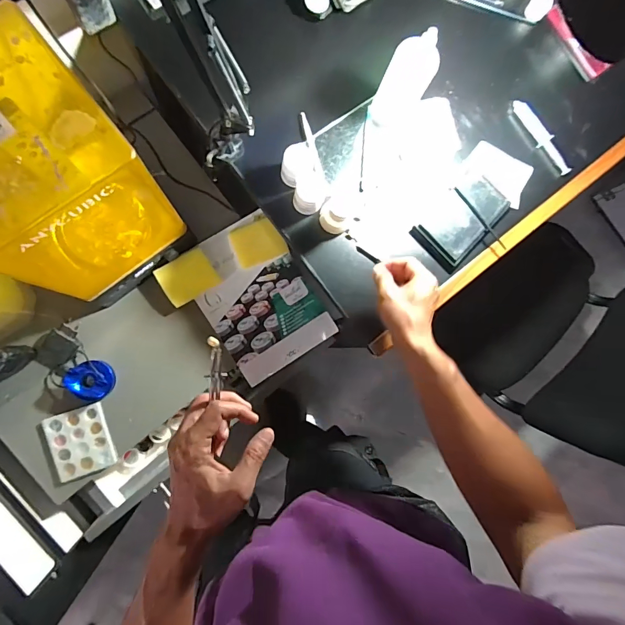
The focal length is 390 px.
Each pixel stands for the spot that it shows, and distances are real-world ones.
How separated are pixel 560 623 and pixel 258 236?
2.276 feet

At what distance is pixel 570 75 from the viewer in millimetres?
711

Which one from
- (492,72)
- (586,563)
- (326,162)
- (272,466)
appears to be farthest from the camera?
(272,466)

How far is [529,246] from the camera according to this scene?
106.2 centimetres

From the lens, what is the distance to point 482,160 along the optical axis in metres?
0.662

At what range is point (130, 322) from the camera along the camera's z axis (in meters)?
0.748

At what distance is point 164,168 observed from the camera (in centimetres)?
75.3

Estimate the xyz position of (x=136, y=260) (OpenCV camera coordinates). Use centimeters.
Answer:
(-30.8, -9.1, 67.3)

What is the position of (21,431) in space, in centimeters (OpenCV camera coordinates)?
(-54.7, 22.4, 72.5)

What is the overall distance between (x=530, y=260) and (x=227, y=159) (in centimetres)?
87.0

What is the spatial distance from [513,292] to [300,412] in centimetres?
75.9

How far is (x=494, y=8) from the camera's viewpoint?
26.54 inches

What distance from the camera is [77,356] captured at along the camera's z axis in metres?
0.720

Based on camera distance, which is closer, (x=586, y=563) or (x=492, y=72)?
(x=586, y=563)

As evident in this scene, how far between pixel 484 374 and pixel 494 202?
61.6 cm

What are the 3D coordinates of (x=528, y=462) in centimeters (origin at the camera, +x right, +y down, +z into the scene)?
(22.9, 15.9, 40.9)

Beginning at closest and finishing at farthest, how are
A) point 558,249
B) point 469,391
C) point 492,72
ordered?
point 469,391 → point 492,72 → point 558,249

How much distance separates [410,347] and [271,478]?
3.451ft

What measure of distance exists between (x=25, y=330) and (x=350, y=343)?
0.611 meters

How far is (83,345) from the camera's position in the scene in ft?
2.348

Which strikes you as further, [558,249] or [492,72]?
[558,249]

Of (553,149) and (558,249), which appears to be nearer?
(553,149)

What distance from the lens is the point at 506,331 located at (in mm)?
1088
